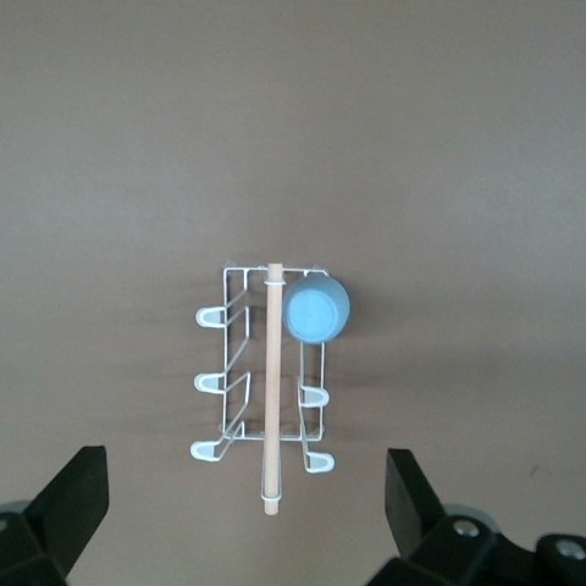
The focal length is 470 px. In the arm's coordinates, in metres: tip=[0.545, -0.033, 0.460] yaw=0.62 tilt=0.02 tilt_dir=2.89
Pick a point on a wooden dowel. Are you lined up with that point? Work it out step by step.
Wooden dowel: pixel (276, 269)
Spot straight below the gripper: (270, 342)
Offset right in the picture ≈ 0.008 m
Offset up in the picture ≈ 0.069 m
Picture right, in the arm's axes = (cos(yaw), sin(yaw)) = (cos(0.62), sin(0.62)) = (0.814, 0.581)
Picture up, in the arm's axes = (-sin(yaw), cos(yaw)) = (-0.581, 0.814)
Move = offset right × picture right + offset up × picture up = 0.008 × (0.814, 0.581) + 0.069 × (-0.581, 0.814) = (-0.034, 0.061) m
Target = tip + move = (0.545, -0.033) + (-0.034, 0.061) = (0.511, 0.028) m
Distance to move = √((-0.034)² + 0.061²) = 0.070 m
Lined up (within 0.02 m)? 0.070 ≥ 0.02, so no
